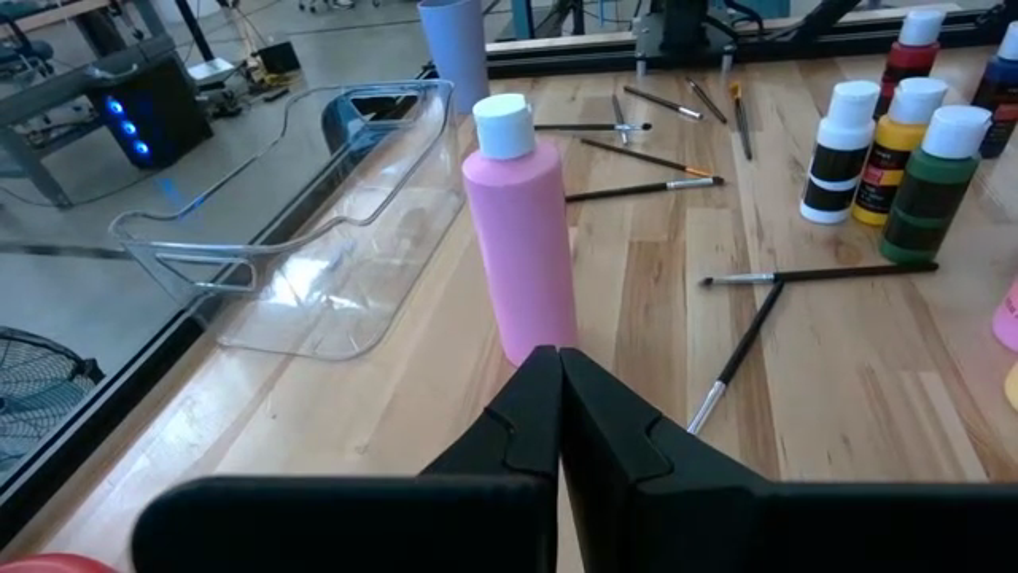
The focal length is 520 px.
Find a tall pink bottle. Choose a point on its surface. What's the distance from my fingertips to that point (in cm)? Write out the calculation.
Where the fingertips would meet: pixel (560, 381), depth ≈ 11.0 cm
Tall pink bottle: pixel (514, 167), depth ≈ 24.4 cm
Ahead = object depth − fingertip depth = 24.4 − 11.0 = 13.4 cm
Right of the fingertips ≈ -0.9 cm
Down from the fingertips ≈ -7.7 cm
Distance = √(ahead² + right² + down²) = √(13.4² + (-0.9)² + (-7.7)²) = 15.5 cm
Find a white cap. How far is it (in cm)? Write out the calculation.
Pixel: (503, 118)
Opposite edges: (499, 96), (510, 159)
Apparent span = √((510 − 499)² + (159 − 96)²) = 64 px
True span ≈ 2.9 cm
Depth = focal length × true span ÷ apparent span = 520 × 2.9 ÷ 64 = 23.6 cm
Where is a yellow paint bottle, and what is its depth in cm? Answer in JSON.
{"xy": [920, 93], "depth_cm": 32.3}
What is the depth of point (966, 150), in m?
0.292
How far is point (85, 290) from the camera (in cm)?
210.4
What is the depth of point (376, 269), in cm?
43.6
